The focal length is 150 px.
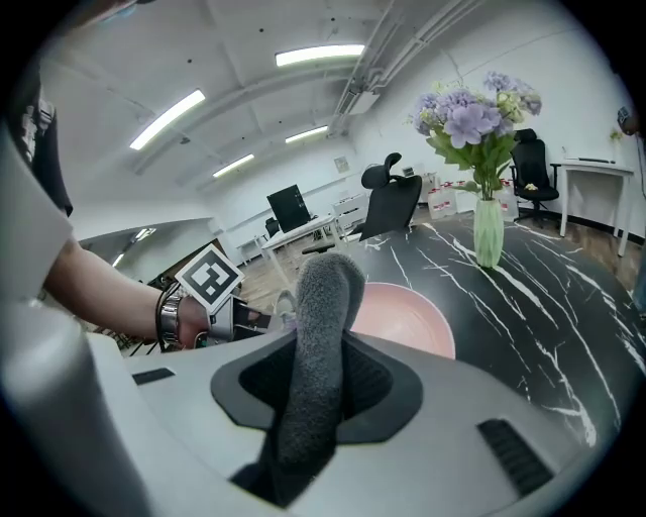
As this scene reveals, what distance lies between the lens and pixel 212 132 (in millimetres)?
2307

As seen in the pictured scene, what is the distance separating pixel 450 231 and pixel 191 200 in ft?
18.881

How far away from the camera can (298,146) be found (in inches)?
171.36

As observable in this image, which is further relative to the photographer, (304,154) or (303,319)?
(304,154)

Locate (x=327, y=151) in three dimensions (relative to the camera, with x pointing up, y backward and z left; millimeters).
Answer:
(3465, -4512, -130)

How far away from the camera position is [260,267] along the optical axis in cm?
413.1

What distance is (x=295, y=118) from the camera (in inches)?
123.11

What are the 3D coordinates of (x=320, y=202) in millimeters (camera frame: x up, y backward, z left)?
(1795, -4969, 107)

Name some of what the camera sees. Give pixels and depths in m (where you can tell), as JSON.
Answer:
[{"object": "band", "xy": [169, 317]}, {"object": "grey cloth", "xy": [321, 302], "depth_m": 0.096}, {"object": "light green vase", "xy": [490, 233]}]

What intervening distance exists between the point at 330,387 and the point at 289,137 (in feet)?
16.532

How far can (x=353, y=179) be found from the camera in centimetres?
489.1

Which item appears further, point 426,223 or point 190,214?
point 190,214

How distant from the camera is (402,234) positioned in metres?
0.499

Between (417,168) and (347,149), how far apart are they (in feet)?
9.052

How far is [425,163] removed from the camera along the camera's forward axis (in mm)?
2485

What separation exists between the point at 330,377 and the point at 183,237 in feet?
19.588

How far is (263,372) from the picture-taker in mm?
64

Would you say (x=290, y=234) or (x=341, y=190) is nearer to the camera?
(x=290, y=234)
